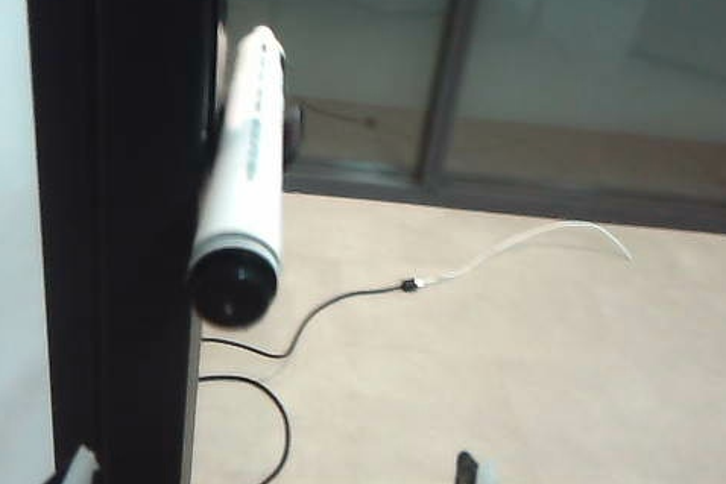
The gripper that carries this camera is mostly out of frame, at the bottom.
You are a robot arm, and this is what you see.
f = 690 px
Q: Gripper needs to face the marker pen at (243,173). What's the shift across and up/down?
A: It needs 1.1 centimeters left and 1.6 centimeters up.
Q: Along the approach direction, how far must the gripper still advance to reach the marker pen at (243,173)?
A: About 5.3 centimeters, forward only.
